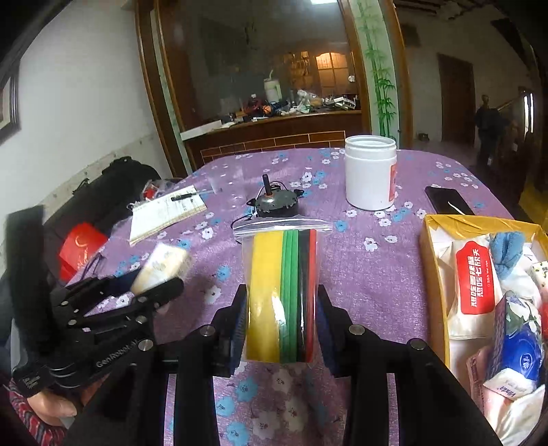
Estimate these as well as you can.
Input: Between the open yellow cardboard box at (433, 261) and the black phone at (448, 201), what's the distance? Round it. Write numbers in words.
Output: twenty-one centimetres
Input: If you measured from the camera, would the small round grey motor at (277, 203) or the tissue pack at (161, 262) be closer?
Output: the tissue pack
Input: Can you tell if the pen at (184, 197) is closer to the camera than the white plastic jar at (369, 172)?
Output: no
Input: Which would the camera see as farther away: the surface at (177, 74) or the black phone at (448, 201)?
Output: the surface at (177, 74)
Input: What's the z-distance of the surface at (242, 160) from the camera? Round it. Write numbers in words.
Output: sixty-four centimetres
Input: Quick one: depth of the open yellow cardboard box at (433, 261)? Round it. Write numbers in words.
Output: sixteen centimetres
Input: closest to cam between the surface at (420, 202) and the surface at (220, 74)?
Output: the surface at (420, 202)
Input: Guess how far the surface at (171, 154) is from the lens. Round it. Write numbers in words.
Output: one hundred forty-eight centimetres
